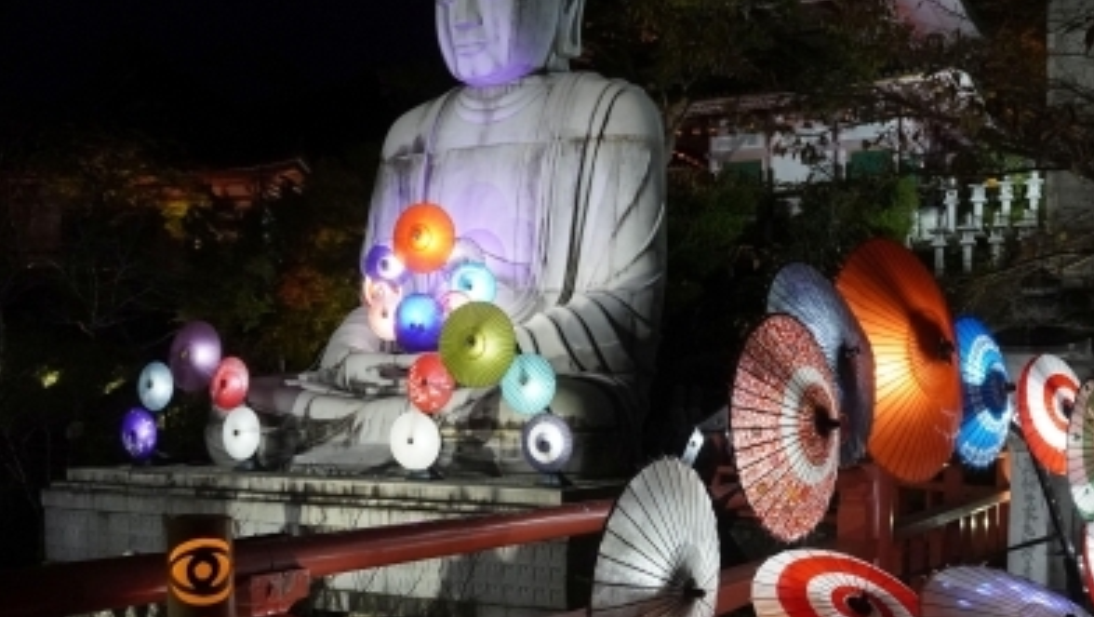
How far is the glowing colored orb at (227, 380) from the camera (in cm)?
885.2
